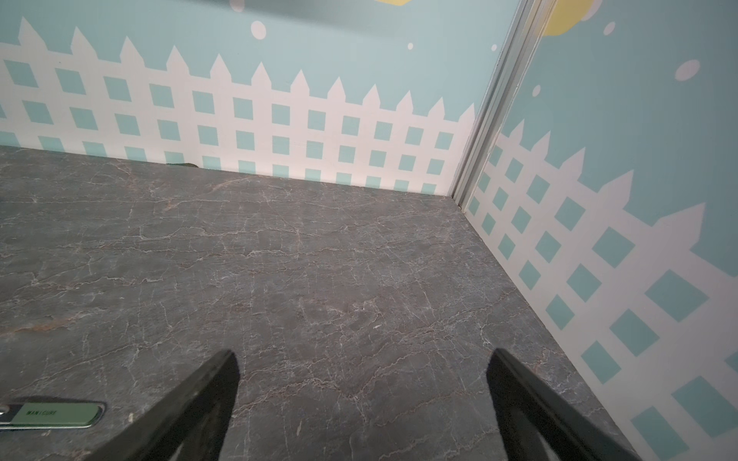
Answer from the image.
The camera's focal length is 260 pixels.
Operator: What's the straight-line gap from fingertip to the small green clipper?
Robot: 8.3 in
